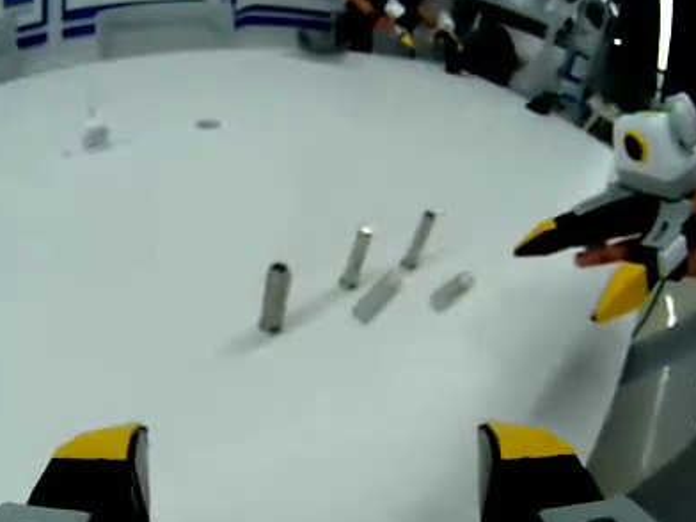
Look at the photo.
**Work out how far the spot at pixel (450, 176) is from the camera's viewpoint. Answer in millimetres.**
approx. 534 millimetres

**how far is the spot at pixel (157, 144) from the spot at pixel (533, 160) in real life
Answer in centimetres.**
approx. 72.8 centimetres

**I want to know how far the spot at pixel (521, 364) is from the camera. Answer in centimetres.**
approx. 28.4 centimetres

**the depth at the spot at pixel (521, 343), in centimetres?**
approx. 30.2 centimetres

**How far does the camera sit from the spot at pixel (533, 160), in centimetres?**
approx. 73.8 centimetres

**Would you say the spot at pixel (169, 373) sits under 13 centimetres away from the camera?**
no

